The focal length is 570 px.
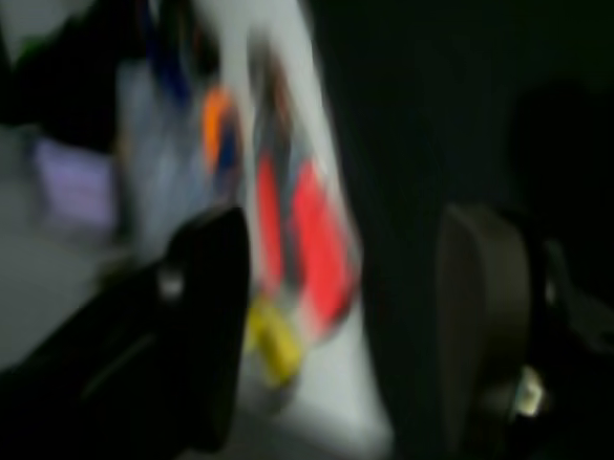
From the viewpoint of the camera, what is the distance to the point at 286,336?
42.8 cm

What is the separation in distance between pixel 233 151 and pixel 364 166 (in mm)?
202

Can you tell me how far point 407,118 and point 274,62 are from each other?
0.466 ft

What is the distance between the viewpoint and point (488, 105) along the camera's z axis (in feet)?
0.621

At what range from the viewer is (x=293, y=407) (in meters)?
0.445

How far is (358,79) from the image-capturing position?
0.265 m

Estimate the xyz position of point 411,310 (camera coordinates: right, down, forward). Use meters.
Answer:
(0.049, 0.037, 0.257)

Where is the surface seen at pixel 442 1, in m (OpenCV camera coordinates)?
(0.047, -0.078, 0.202)

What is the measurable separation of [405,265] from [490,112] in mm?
87

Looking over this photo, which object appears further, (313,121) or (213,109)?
(213,109)

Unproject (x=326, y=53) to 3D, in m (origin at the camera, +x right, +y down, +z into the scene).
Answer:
(0.011, -0.085, 0.288)

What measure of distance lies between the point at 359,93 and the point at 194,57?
10.80 inches

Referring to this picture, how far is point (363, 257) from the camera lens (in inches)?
11.50

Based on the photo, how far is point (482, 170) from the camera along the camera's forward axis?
0.649 ft

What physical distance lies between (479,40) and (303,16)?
13.6cm

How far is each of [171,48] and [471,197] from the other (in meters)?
0.402

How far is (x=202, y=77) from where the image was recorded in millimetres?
492

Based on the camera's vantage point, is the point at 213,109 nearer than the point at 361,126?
No

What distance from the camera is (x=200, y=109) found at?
0.506m

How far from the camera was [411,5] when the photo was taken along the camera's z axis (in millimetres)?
218
